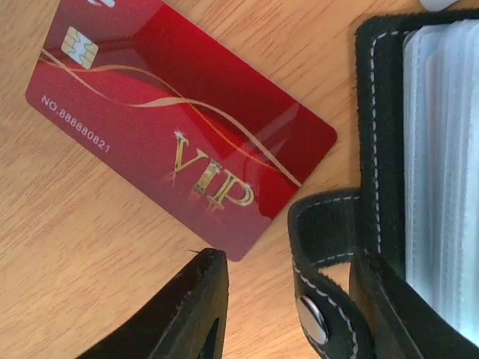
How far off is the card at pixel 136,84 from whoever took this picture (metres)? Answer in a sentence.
The distance from the camera to the card at pixel 136,84 is 0.112 m.
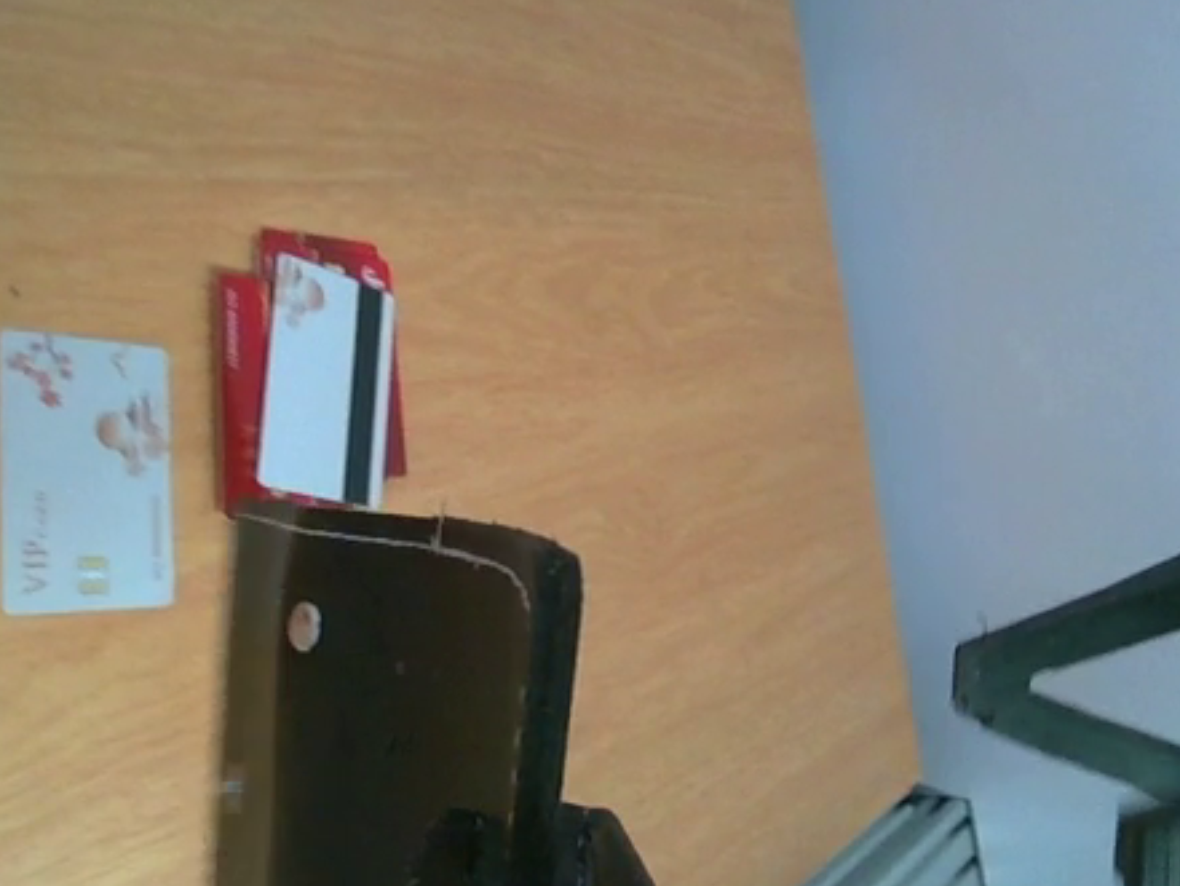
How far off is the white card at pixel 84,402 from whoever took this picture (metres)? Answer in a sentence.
The distance from the camera to the white card at pixel 84,402 is 0.327 m.
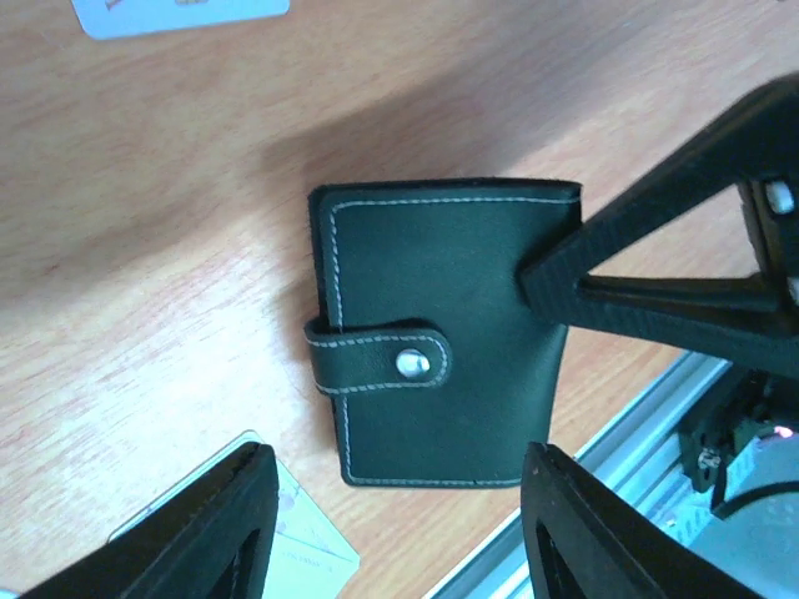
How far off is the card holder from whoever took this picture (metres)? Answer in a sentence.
The distance from the camera to the card holder is 0.151 m.
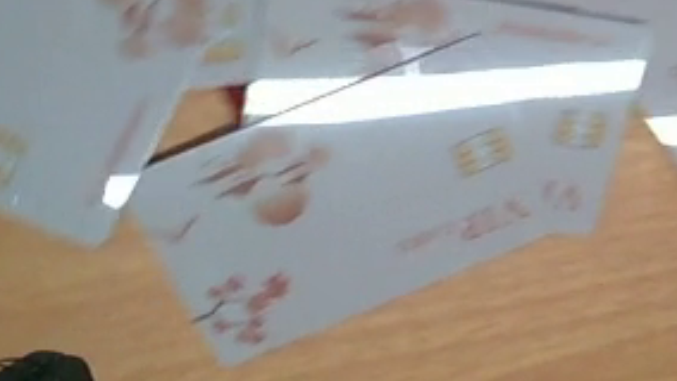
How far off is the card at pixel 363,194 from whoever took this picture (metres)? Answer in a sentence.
The distance from the camera to the card at pixel 363,194 is 0.210 m.
